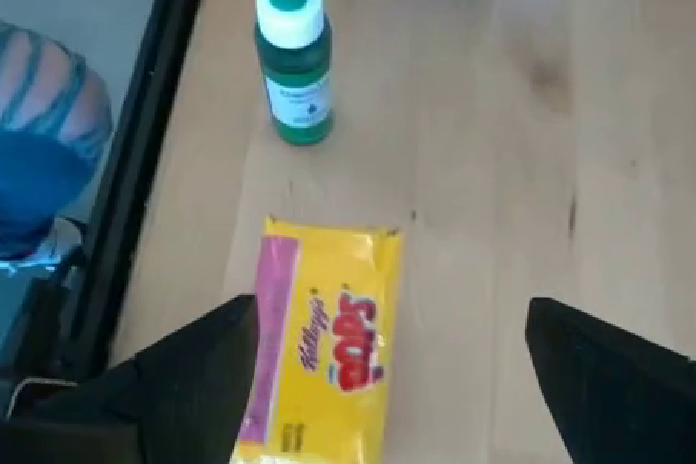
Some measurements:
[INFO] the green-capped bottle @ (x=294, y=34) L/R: Left
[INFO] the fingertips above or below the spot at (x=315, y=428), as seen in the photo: Above
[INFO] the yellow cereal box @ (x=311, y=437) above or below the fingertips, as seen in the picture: Below
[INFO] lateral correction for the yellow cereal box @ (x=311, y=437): 20 millimeters left
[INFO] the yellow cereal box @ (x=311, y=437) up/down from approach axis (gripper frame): 34 millimeters down
